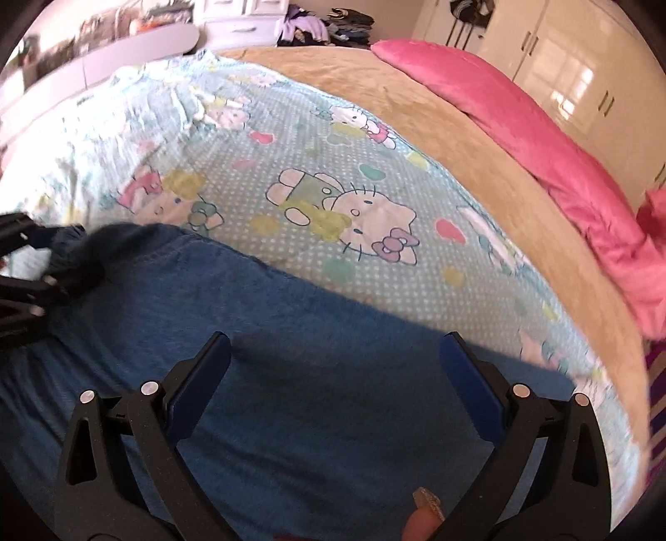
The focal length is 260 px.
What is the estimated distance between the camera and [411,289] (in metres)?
0.176

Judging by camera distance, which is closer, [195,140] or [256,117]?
[195,140]

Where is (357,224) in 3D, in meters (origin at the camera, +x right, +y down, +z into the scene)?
(0.020, -0.033, 0.202)

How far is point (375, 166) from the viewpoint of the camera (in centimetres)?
25.4

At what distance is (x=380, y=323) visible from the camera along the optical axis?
0.143 m

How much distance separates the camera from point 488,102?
496 mm

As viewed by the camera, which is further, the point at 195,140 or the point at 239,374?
the point at 195,140

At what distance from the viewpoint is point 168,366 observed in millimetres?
100

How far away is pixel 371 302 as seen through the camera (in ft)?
0.539

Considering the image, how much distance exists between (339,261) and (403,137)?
22.1 centimetres

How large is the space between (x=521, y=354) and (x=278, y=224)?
22.4 centimetres

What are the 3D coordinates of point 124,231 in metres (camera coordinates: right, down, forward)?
(-0.134, -0.022, 0.124)

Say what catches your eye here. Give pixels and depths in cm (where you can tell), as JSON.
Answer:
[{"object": "tan blanket", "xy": [416, 96], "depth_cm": 50.6}, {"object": "pink duvet", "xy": [541, 137]}, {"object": "Hello Kitty sheet", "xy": [333, 175], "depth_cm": 23.1}]

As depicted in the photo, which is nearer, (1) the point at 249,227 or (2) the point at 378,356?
(2) the point at 378,356

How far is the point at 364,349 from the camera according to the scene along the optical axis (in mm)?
133

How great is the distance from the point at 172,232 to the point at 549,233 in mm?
470

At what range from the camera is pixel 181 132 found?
229 millimetres

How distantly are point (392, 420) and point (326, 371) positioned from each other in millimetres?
45
